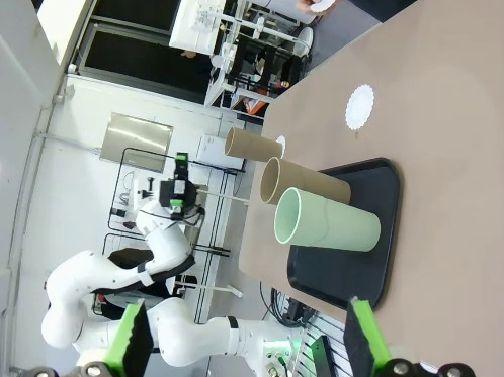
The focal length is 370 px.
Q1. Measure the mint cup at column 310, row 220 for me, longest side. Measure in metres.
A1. Roughly 0.177m at its longest.

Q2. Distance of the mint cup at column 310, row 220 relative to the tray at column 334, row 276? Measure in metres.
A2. About 0.210m.

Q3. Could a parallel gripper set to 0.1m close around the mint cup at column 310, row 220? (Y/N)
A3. Y

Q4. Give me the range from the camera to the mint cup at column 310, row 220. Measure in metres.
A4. Roughly 0.510m.

